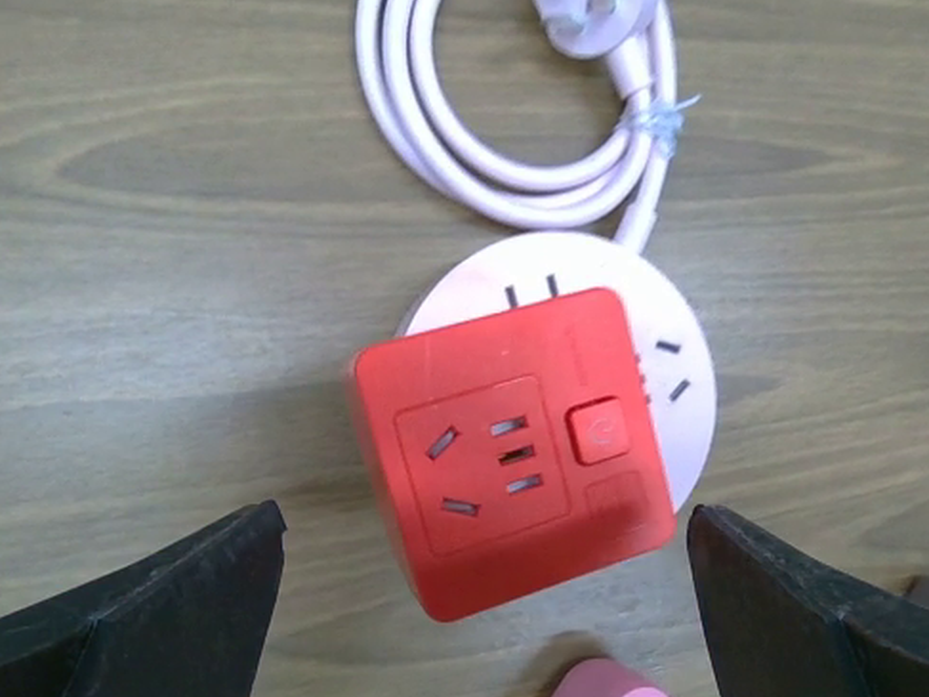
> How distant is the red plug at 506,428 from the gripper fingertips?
around 20 millimeters
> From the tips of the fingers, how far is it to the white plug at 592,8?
around 161 millimeters
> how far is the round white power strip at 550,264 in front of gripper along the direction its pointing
around 92 millimeters
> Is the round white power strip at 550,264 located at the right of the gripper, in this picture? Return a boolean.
true
